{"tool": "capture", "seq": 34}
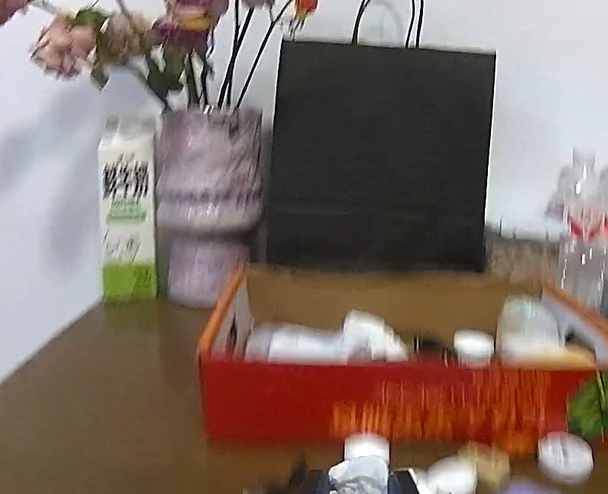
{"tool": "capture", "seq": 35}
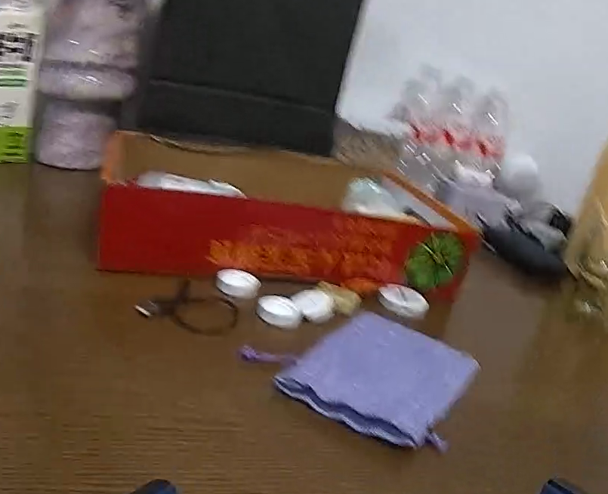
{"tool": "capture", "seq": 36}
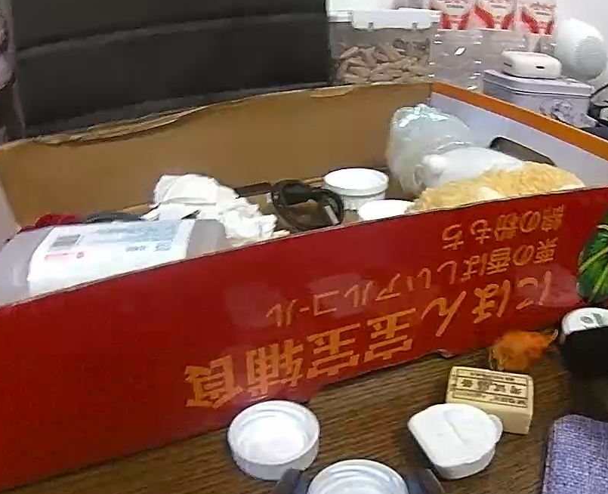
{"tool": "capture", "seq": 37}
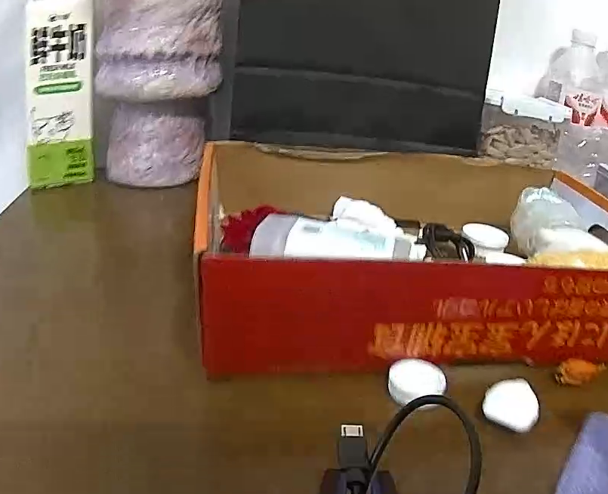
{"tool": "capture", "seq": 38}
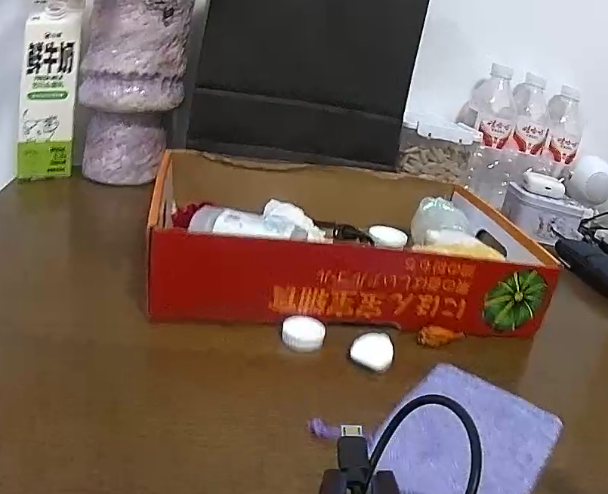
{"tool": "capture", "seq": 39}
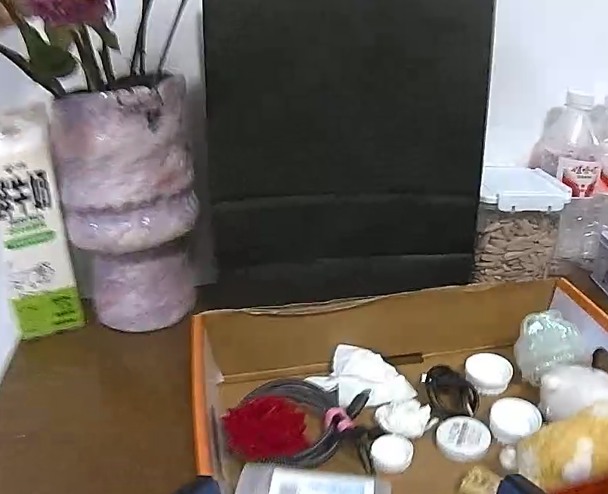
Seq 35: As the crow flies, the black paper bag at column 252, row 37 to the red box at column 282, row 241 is 358 mm.
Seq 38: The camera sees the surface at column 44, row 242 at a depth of 492 mm.
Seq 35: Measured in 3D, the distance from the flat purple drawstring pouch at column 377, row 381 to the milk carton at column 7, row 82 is 611 mm.
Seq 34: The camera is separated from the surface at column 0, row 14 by 557 mm.
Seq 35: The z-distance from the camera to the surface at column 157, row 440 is 254 mm.
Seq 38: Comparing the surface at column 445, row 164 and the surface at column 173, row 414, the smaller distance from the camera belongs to the surface at column 173, row 414.
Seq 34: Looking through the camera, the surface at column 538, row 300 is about 572 mm away.
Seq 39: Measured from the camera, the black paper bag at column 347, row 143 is 500 mm away.
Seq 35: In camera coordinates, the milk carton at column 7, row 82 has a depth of 642 mm.
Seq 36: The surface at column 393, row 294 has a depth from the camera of 191 mm.
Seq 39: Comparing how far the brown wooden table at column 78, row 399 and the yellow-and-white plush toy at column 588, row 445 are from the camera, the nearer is the yellow-and-white plush toy.
